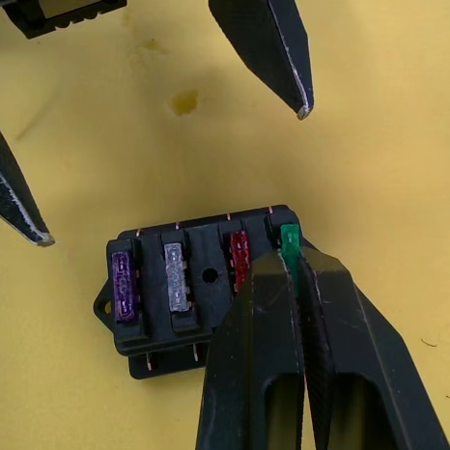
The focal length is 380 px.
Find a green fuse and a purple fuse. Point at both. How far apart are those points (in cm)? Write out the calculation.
Green fuse: at (290, 232), depth ≈ 11.1 cm
Purple fuse: at (125, 279), depth ≈ 11.5 cm
Difference across the image ≈ 5.2 cm
Depth difference = 11.5 - 11.1 = 0.4 cm
Total distance = sqrt(difference across the image^2 + depth difference^2) = sqrt(5.2^2 + 0.4^2) = 5.2 cm
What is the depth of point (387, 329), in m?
0.068
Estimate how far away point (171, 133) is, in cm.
15.5
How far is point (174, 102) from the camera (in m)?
0.160
